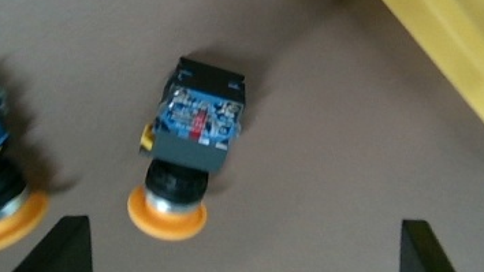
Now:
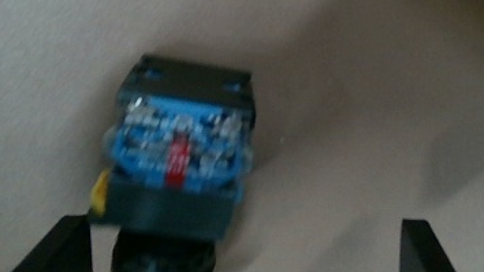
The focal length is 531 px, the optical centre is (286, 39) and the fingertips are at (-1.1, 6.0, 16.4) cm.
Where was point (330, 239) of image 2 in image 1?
[278, 181]
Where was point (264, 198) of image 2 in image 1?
[241, 151]
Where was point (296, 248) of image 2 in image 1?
[256, 183]
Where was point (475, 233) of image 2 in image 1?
[369, 190]
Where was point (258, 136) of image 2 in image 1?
[244, 116]
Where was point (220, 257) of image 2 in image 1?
[210, 181]
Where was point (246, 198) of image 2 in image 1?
[231, 150]
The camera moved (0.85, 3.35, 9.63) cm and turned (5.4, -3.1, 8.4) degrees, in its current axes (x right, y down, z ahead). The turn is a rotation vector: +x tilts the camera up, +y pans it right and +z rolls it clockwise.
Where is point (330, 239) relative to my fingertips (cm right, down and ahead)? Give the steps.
In image 1: (278, 181)
Lens distortion: small
Without the rotation = (278, 181) rotated by (-5.4, 3.1, -8.4) degrees = (332, 234)
Parallax in y = 234 - 239 = -5 px, too small to triangulate
Estimated depth ≈ 17.4 cm
Right of the camera = (x - centre x) * depth / focal length = (330 - 286) * 17.4 / 531 = 1.4 cm
Down from the camera = (y - centre y) * depth / focal length = (239 - 39) * 17.4 / 531 = 6.6 cm
Offset = (right, down, depth) - fingertips = (1.4, 6.6, 17.4) - (-1.1, 6.0, 16.4) = (2.5, 0.6, 1.0) cm
Between the fingers? maybe
